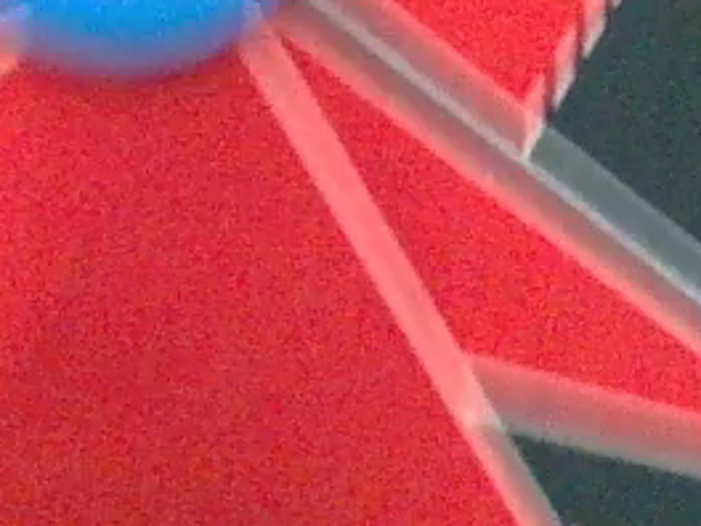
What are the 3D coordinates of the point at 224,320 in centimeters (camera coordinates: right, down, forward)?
(-1.4, 0.6, 11.7)

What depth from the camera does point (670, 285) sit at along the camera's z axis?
0.131 metres

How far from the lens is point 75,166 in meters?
0.113

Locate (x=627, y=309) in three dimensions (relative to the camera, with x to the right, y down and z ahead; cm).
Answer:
(3.3, 0.5, 12.9)

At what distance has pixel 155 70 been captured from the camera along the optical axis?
4.55 inches

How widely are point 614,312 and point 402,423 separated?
0.096 ft

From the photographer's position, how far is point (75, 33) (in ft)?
0.369

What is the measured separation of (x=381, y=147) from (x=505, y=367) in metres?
0.030

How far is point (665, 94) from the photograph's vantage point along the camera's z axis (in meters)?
0.132

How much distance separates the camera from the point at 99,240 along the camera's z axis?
0.372ft

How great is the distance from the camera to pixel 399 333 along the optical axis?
0.122m

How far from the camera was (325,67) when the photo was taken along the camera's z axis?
0.121 m

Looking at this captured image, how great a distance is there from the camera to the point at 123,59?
0.115 m

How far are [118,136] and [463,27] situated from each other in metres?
0.043

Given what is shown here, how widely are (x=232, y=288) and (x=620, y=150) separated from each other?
5.0 cm

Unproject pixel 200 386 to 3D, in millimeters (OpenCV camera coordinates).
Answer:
(-17, 14, 116)
